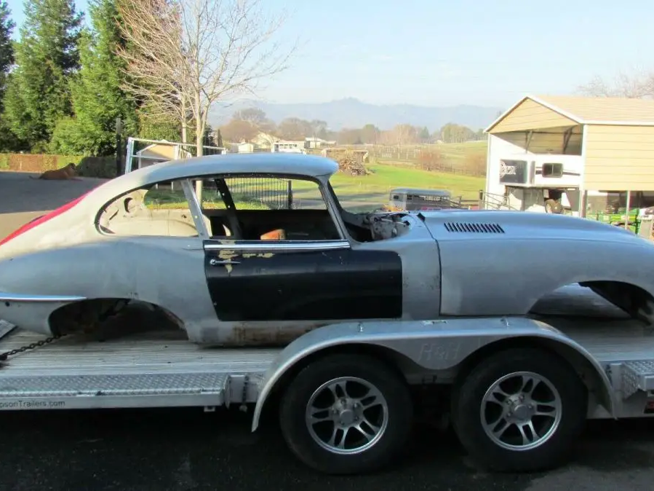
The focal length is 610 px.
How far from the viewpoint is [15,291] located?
149 inches

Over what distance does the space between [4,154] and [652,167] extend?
38.0 meters

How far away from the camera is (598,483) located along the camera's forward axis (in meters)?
3.19

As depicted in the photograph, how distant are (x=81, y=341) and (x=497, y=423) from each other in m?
2.75

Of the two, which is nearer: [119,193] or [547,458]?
[547,458]

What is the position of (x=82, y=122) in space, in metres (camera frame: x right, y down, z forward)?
(-15.02, -7.54, 38.02)

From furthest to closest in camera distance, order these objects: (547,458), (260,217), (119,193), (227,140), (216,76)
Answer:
(227,140), (216,76), (260,217), (119,193), (547,458)

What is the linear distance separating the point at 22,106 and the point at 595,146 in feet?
121

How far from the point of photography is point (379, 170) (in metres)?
43.4

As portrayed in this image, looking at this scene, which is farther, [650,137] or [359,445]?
[650,137]

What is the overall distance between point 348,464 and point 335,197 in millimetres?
1651

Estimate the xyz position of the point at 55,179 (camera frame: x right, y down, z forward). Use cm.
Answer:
(-1218, -296, 2779)

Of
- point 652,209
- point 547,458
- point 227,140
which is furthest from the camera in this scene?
point 227,140

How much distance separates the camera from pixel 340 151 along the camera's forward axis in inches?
1604

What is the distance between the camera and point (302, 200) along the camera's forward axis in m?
4.94

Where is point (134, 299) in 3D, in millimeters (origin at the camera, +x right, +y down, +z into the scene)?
(-1172, 327, 3770)

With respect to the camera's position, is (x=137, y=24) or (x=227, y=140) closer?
(x=137, y=24)

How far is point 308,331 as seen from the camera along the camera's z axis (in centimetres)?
378

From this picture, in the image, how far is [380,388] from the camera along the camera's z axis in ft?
10.5

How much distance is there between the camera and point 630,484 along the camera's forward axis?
318cm

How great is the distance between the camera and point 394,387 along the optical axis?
3.21m

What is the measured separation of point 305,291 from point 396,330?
2.21 ft

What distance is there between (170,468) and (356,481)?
1037 millimetres
